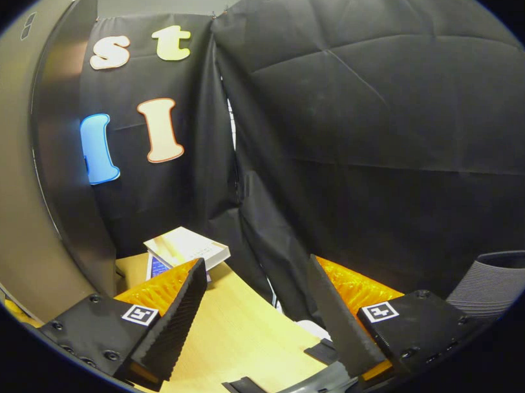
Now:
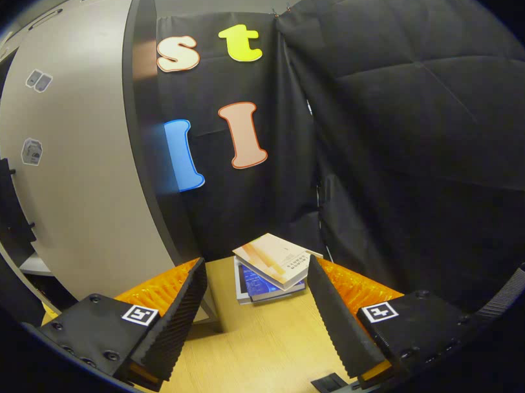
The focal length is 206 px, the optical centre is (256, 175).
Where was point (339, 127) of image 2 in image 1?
[252, 120]
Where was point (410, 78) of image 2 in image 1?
[318, 63]
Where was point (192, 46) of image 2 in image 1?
[126, 45]
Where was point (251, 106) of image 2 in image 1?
[170, 102]
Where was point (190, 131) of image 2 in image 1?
[109, 126]
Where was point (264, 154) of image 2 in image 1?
[180, 149]
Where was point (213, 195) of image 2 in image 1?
[128, 189]
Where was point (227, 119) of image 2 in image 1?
[145, 114]
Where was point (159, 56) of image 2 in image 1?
[93, 54]
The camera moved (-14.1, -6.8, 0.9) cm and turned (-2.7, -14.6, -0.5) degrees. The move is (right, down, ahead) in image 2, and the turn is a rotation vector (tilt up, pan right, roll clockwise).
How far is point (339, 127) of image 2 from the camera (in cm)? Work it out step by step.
In image 1: (252, 120)
Lens distortion: too large to triangulate
Depth ~ 75.1 cm
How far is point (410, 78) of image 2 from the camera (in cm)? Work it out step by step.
In image 1: (318, 63)
Lens distortion: too large to triangulate
Depth ~ 40.1 cm
